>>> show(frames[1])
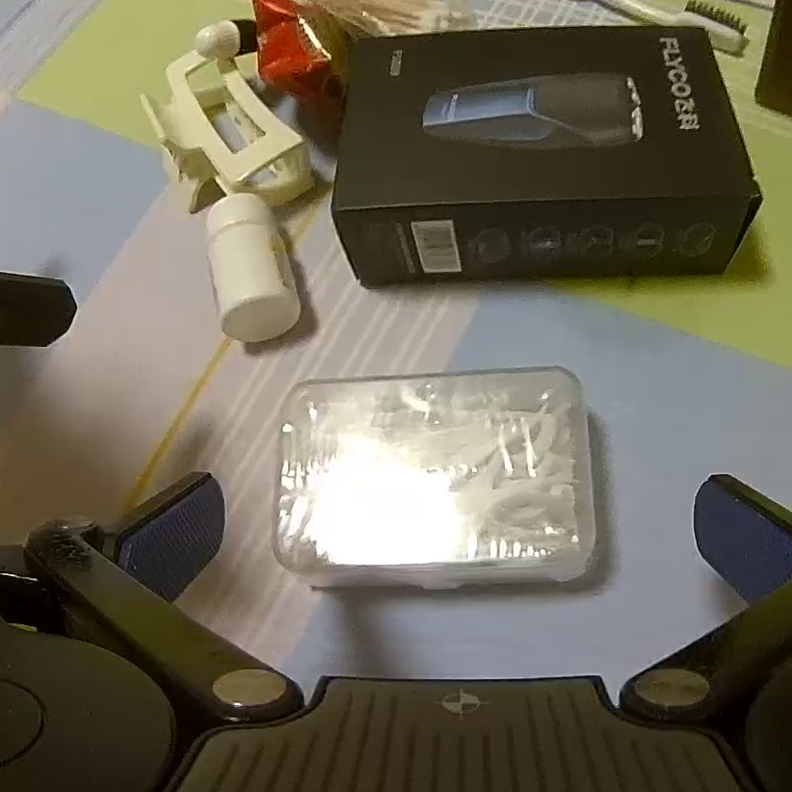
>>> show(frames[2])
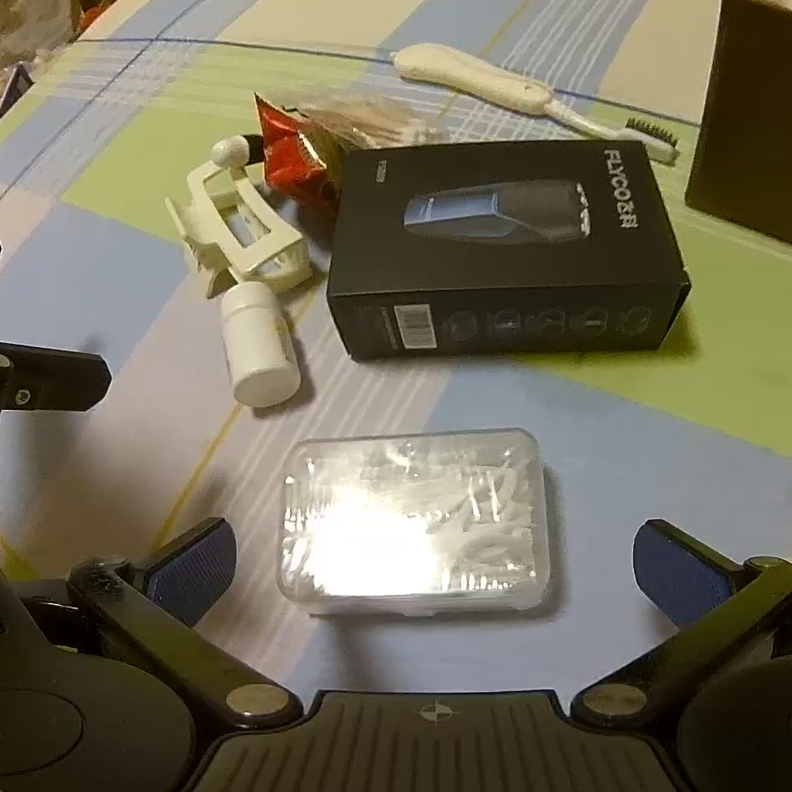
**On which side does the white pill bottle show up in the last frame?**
left

